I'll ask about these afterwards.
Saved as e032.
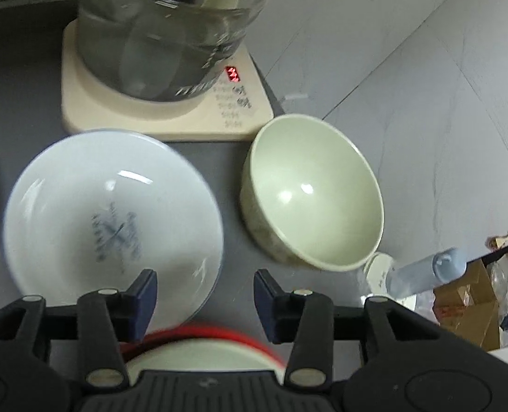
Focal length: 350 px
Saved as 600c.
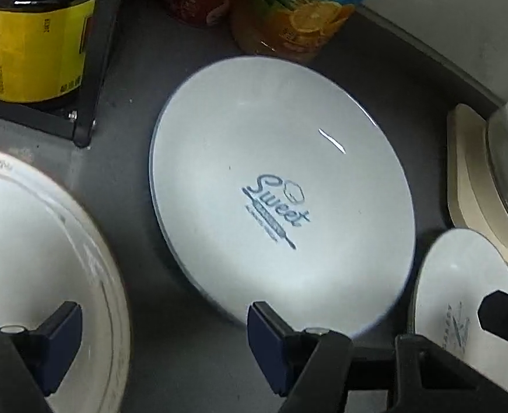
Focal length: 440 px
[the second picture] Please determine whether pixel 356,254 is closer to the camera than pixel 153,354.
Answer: nope
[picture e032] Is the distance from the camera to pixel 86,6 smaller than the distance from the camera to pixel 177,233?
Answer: yep
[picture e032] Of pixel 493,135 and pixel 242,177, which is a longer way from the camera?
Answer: pixel 493,135
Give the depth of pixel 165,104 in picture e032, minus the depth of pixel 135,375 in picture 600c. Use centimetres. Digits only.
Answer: 5.7
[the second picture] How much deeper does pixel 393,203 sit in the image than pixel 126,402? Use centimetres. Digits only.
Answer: 10.2
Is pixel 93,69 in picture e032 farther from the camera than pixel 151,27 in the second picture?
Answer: nope
